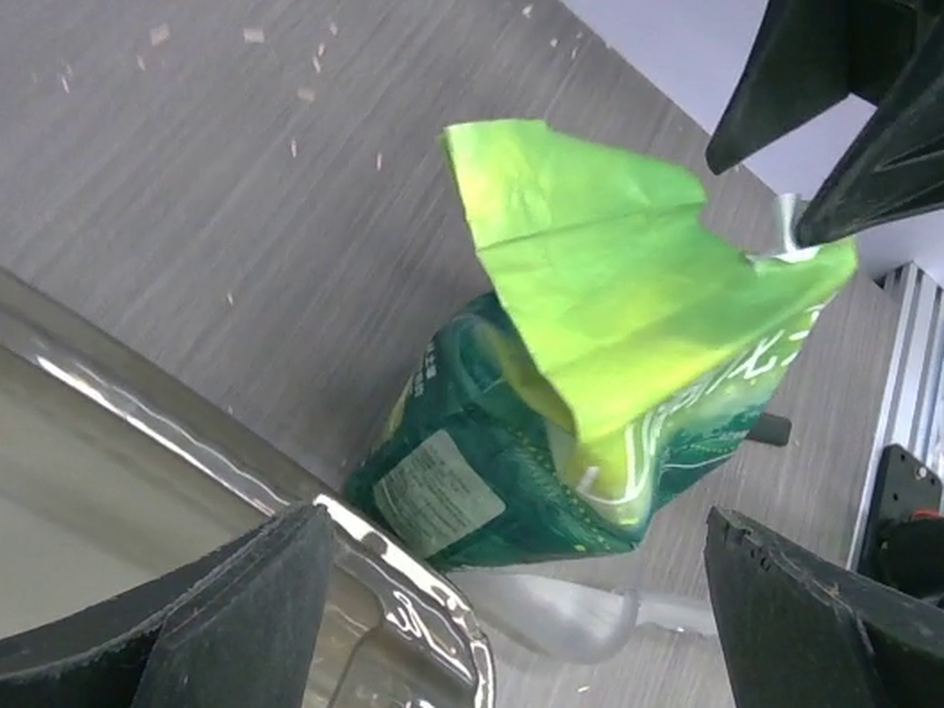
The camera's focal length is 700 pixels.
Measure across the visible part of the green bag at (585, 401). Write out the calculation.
True size: about 18.4 cm
Endpoints: (534, 561), (662, 162)
Apparent size = sqrt((662 - 534)^2 + (561 - 162)^2) = 419 px
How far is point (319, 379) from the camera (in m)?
0.39
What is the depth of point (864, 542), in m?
0.56
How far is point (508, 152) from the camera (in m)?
0.21
